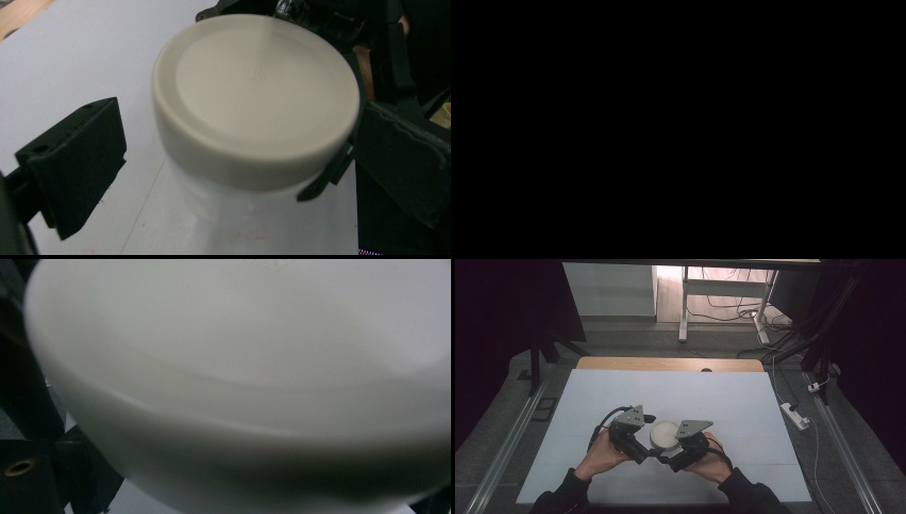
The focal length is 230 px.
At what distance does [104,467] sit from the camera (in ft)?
0.206

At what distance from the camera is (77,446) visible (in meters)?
0.056

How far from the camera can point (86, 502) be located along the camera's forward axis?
58 millimetres
